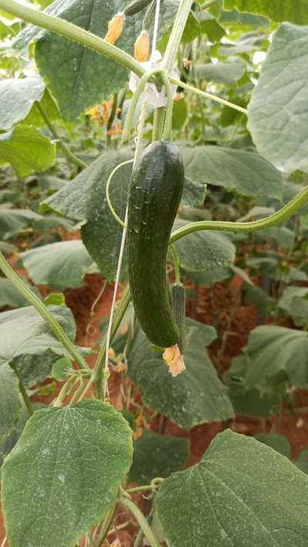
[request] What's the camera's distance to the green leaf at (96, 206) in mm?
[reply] about 895 mm
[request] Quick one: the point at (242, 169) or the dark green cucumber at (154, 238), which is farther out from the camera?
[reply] the point at (242, 169)
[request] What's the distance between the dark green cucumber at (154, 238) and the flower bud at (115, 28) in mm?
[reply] about 186 mm
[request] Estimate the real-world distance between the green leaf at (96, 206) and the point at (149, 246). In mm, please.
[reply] about 306 mm
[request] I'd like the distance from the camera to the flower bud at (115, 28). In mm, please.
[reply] about 645 mm
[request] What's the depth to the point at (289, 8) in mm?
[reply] about 976 mm
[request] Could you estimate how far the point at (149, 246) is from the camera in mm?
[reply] about 601 mm
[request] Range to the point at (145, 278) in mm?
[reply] about 610 mm
